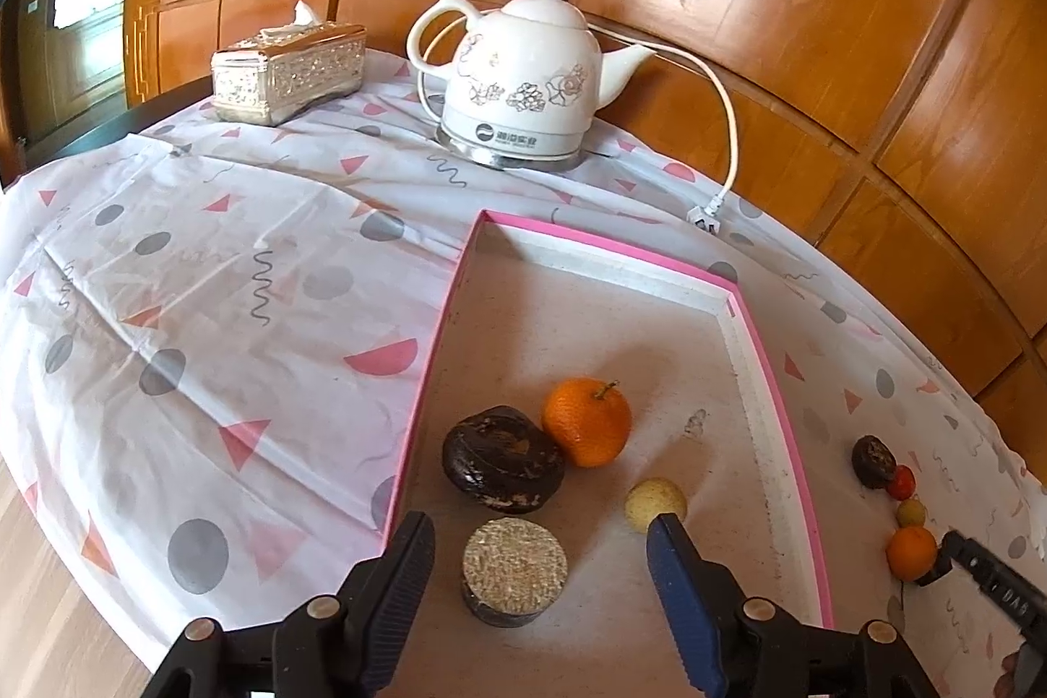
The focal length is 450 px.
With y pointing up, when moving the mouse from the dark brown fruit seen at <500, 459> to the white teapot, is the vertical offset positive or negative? positive
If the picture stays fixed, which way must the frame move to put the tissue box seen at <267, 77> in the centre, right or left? left
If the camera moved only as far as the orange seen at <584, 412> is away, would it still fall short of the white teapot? yes
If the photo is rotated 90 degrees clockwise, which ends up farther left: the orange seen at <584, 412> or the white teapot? the orange
